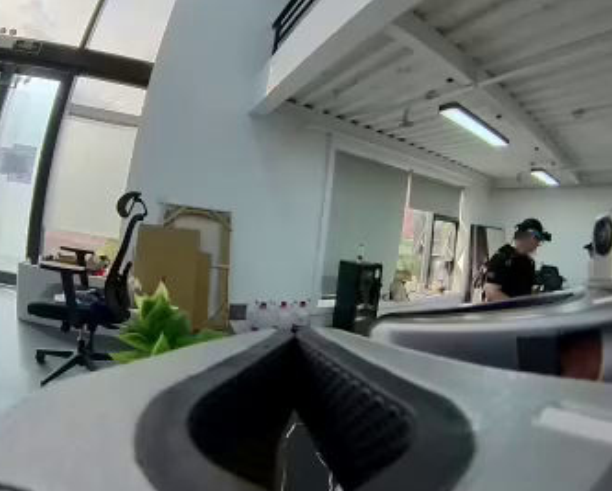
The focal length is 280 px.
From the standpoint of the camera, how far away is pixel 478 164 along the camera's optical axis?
4.471m

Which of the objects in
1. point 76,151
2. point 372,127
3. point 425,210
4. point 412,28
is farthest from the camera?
point 425,210

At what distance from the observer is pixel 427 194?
4592 mm

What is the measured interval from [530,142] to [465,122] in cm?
184.2

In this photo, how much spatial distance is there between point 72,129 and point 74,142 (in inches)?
5.75

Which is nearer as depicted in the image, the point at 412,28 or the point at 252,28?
the point at 412,28

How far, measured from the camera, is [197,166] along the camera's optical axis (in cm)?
269.3

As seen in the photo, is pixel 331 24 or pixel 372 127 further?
pixel 372 127

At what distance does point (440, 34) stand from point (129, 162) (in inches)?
120.93

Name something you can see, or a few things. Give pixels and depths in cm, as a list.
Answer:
- office chair (124, 289): 147.1 cm
- plant (155, 322): 53.6 cm

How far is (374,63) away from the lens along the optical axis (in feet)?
6.566

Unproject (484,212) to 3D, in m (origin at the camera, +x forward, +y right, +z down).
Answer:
(5.206, 3.707, -0.588)

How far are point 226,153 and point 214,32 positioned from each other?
1.489 meters

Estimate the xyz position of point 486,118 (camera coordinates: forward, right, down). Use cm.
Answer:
(264.3, 208.5, -138.0)

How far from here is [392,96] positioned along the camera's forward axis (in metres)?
2.549

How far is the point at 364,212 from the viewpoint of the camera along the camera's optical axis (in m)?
3.907

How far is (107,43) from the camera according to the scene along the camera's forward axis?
7.076 feet

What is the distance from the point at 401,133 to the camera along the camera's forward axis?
11.792ft
